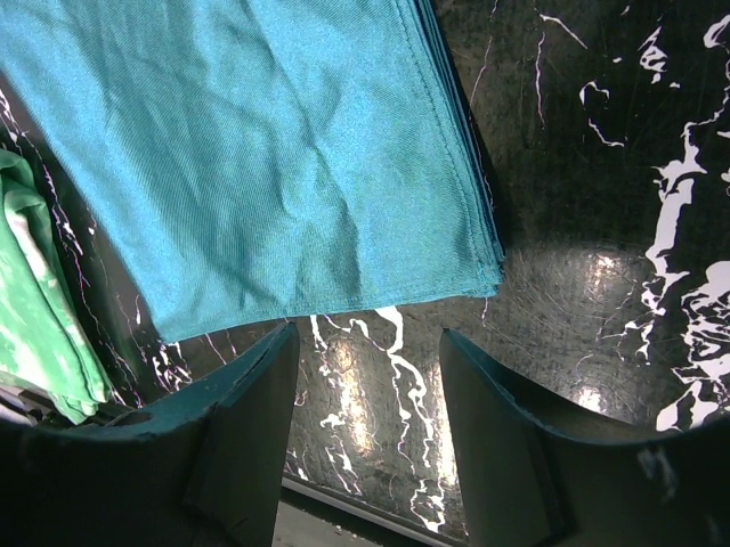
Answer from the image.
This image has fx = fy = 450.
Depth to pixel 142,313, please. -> Approximately 0.342 metres
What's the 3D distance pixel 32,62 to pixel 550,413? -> Approximately 0.324 metres
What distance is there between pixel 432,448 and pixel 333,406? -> Approximately 0.066 metres
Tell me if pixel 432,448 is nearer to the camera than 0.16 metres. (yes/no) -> No
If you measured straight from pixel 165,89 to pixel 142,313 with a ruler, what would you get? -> Approximately 0.188 metres
